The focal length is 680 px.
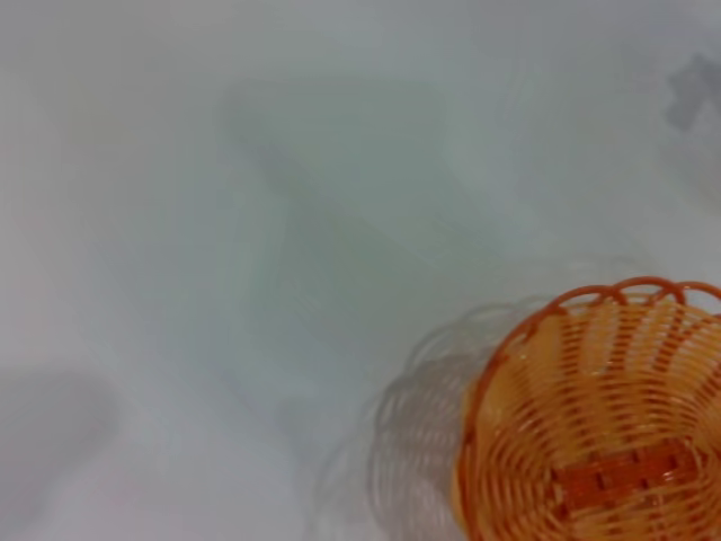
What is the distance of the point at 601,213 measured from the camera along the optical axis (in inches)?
13.81

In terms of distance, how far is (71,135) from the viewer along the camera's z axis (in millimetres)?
260

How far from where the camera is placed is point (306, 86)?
31.0 cm

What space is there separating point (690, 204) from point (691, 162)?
0.030 m

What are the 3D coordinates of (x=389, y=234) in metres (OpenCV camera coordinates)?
(0.016, -0.017, 0.297)

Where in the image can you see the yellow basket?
(597,418)

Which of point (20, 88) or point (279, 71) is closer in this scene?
point (20, 88)

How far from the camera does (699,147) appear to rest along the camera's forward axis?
40.1 centimetres

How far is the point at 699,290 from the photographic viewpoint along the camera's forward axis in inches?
14.03

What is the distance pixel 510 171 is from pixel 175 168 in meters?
0.162

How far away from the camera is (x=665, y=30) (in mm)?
432

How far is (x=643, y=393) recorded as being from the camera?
0.949 feet

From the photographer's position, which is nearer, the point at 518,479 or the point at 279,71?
the point at 518,479

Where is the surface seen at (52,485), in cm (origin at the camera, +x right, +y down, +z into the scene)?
(-9.3, 6.5, 21.4)

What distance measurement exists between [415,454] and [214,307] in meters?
0.095

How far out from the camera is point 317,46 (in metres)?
0.321

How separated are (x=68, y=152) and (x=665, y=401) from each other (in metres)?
0.257
